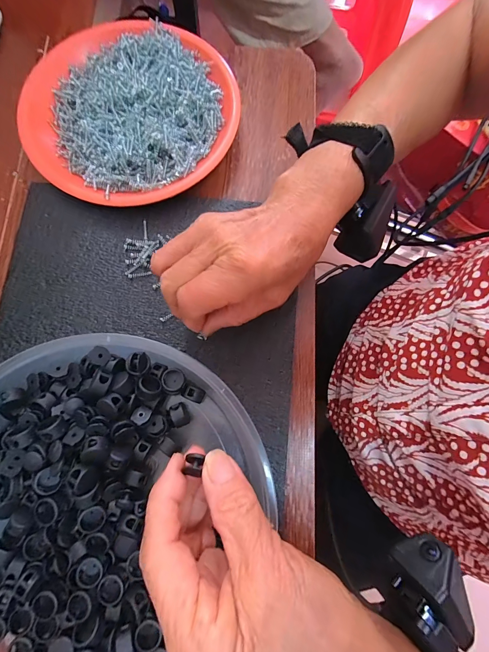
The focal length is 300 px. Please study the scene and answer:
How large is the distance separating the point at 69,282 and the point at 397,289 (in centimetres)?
32.5

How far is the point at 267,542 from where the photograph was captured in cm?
13.1

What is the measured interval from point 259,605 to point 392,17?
971 mm

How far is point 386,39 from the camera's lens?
2.237 ft

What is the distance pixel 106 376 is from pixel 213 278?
103 mm

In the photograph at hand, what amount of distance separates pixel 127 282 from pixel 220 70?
22.2 cm

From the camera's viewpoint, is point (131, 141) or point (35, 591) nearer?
point (35, 591)

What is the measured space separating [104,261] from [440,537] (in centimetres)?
39.1

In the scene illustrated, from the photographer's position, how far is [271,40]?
0.566 m

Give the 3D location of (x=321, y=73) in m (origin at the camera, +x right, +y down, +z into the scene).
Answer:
(0.165, -0.544, 0.641)

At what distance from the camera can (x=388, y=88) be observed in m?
0.214

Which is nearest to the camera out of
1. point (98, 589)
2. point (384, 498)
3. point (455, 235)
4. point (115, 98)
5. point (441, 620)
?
point (441, 620)

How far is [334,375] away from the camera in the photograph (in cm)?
34.4

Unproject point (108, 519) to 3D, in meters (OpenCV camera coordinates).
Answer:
(-0.093, 0.132, 0.203)

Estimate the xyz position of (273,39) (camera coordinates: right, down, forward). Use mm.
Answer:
(55, -542, 562)

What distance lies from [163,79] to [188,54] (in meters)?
0.042

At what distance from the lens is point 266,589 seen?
119mm

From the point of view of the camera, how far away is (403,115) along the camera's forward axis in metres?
0.208

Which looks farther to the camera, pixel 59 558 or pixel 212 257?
pixel 59 558

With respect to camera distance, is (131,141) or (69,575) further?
(131,141)

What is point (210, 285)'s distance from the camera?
0.171 m

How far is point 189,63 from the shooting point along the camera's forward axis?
0.282m

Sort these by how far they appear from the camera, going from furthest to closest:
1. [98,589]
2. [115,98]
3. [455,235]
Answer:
[455,235] > [115,98] > [98,589]
